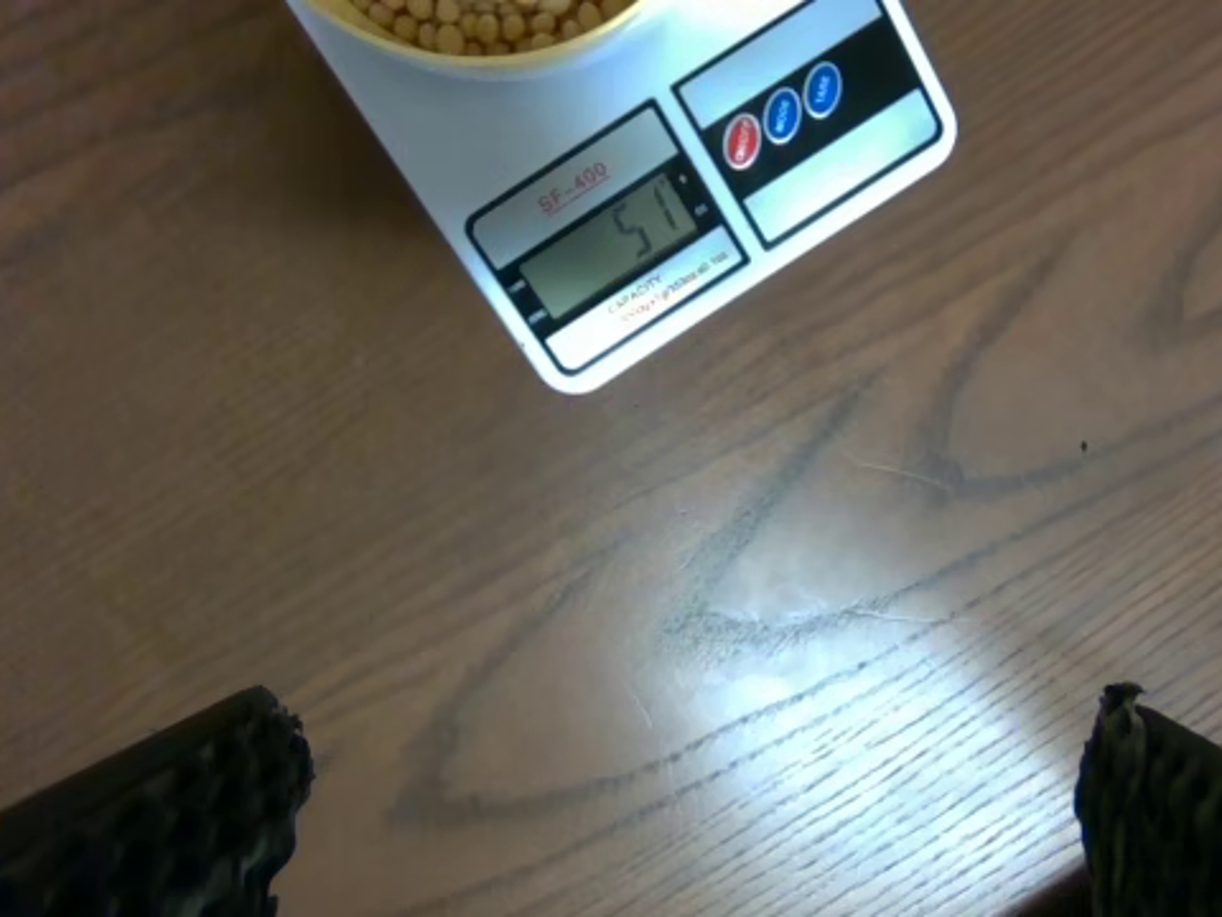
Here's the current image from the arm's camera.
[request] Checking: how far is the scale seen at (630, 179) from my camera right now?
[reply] 24.4 cm.
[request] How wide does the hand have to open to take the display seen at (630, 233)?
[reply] 1.9 cm.
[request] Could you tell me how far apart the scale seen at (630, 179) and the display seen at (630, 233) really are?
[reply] 1.5 cm.
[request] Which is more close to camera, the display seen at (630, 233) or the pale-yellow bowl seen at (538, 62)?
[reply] The pale-yellow bowl.
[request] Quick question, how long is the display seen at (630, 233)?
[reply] 5.1 cm.
